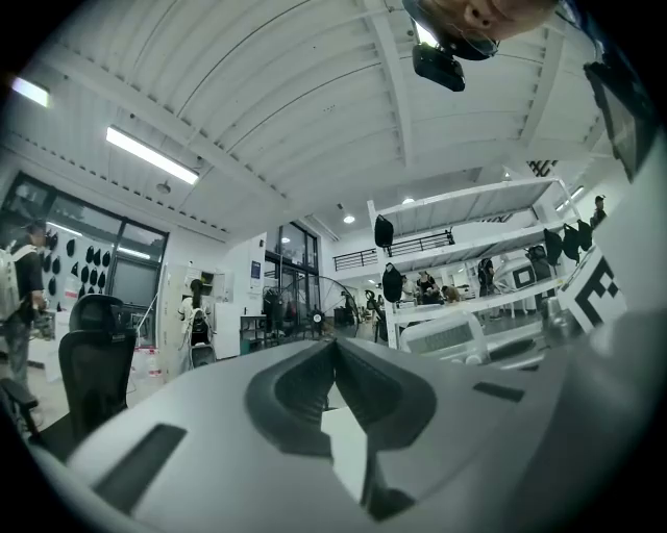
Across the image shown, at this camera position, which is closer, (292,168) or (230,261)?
(292,168)

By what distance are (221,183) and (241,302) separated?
8.377 feet

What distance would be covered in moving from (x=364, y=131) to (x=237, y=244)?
3.188 meters

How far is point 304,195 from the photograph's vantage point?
2.361 m

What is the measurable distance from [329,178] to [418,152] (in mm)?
1262

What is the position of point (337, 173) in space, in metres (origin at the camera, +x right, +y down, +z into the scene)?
(0.052, -1.270, 2.009)

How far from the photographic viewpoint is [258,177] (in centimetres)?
190.4

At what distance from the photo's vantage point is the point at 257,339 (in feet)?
10.979

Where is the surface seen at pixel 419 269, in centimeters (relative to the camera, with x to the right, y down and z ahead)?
(87.5, 4.9, 148.4)

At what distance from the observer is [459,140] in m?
1.366

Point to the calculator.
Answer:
[448, 335]

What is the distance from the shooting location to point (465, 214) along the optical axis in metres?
1.278

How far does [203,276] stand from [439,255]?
133.27 inches

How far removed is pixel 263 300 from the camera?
3928 millimetres

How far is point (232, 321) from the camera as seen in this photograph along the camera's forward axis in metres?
2.584

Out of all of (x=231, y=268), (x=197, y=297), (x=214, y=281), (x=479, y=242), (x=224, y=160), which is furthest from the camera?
(x=231, y=268)

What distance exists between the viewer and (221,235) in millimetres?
3052

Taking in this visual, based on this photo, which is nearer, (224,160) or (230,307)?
(224,160)
